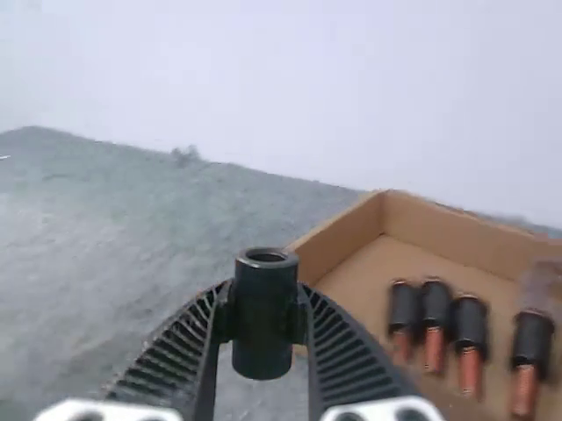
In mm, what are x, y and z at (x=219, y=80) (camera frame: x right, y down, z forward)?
(-75, -139, 421)

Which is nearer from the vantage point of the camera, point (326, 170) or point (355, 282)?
point (355, 282)

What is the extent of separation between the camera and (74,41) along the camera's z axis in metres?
0.475

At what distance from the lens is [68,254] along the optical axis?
0.309 metres

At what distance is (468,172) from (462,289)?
139mm

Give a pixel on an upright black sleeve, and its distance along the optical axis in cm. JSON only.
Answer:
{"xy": [264, 320], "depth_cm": 11.3}

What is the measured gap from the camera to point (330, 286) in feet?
0.879

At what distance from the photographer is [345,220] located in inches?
11.00

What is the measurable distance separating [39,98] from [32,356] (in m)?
0.444

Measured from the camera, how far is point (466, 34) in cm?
31.4

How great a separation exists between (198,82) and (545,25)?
32.0 centimetres

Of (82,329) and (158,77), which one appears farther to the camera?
(158,77)

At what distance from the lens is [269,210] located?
365 millimetres

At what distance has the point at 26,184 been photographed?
0.417 meters

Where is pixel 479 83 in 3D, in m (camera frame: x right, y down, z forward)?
(0.155, -0.105, 0.326)

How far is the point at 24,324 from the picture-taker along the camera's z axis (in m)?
0.246

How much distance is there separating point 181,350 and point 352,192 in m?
0.322

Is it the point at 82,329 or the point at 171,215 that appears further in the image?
the point at 171,215
